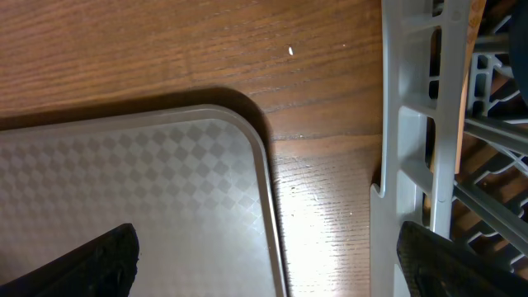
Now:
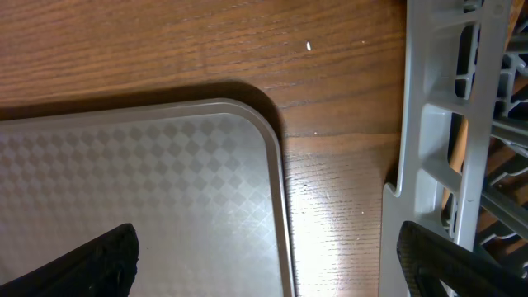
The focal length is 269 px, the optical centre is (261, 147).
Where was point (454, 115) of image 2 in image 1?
[428, 117]
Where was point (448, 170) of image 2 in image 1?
[424, 171]
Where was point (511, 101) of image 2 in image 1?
[490, 101]
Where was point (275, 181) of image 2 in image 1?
[263, 184]
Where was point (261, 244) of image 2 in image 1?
[252, 247]
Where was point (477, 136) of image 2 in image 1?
[444, 138]
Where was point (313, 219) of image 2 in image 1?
[302, 221]
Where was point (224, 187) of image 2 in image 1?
[214, 192]
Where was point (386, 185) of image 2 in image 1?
[372, 186]
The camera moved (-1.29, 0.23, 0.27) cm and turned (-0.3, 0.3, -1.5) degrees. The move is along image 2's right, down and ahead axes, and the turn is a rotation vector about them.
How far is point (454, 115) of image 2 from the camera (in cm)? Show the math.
In image 1: (428, 117)
Lens distortion: small
Without the rotation = (428, 117) rotated by (0.3, -0.3, 1.5) degrees = (427, 120)
Shift in x = 427 - 454 = -27 px
Pixels from centre = 427 - 261 = 166 px
Depth = (focal length × move right - pixels from centre × move ahead) / shift = (269 × (-1.29) - 166 × 0.27) / (-27) = (-347.01 - 44.82) / (-27) = -391.83 / (-27) = 14.5 cm
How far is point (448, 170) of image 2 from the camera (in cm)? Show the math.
In image 1: (424, 171)
Lens distortion: small
Without the rotation = (424, 171) rotated by (0.3, -0.3, 1.5) degrees = (421, 174)
Shift in x = 421 - 448 = -27 px
Pixels from centre = 421 - 261 = 160 px
Depth = (focal length × move right - pixels from centre × move ahead) / shift = (269 × (-1.29) - 160 × 0.27) / (-27) = (-347.01 - 43.2) / (-27) = -390.21 / (-27) = 14.5 cm
